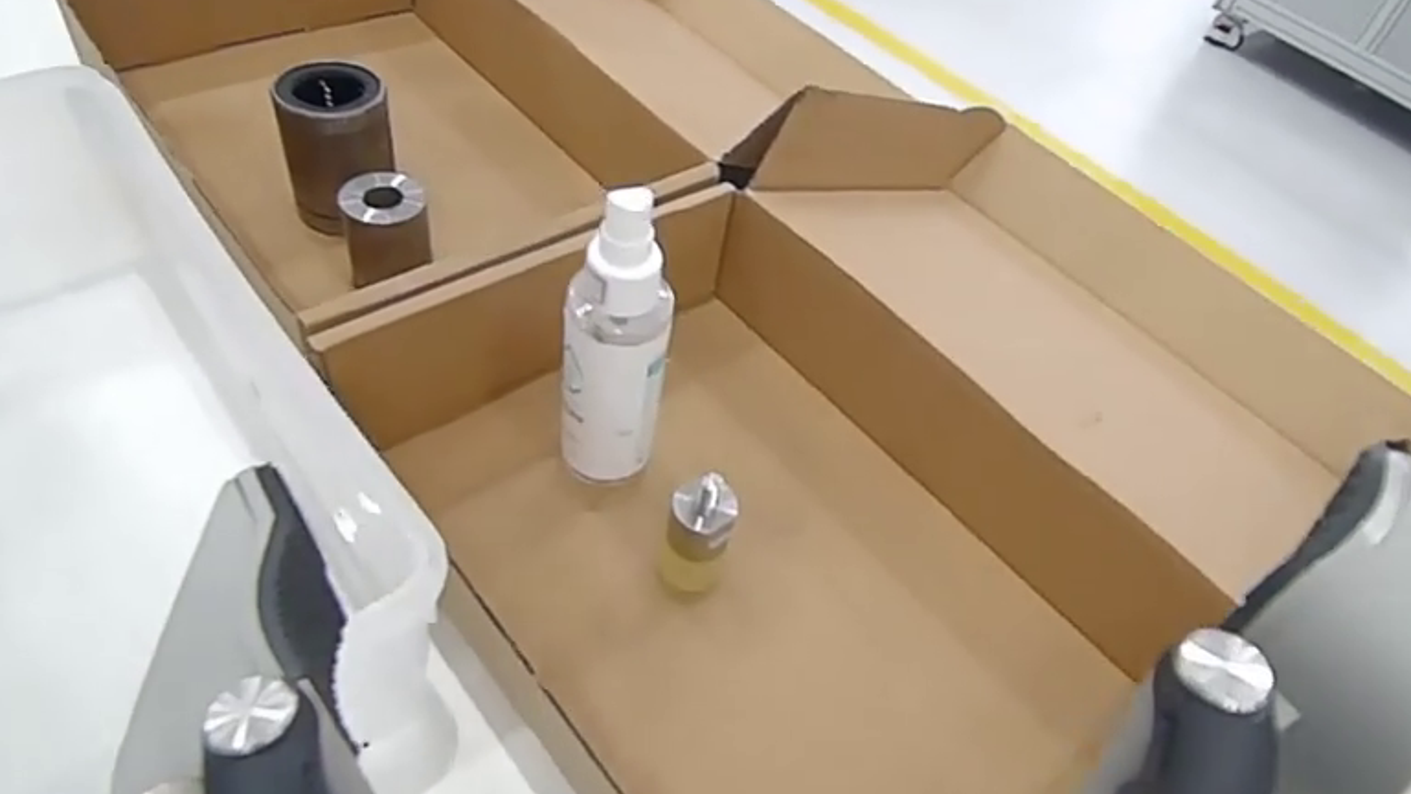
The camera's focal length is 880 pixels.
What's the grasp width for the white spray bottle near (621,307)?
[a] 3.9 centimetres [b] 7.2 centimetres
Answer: [a]
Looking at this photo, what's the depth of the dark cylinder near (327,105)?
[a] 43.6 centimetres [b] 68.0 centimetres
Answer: [a]
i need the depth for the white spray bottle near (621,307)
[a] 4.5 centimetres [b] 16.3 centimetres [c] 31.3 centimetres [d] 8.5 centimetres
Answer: [c]
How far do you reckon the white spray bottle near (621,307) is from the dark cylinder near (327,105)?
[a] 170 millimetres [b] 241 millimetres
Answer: [b]
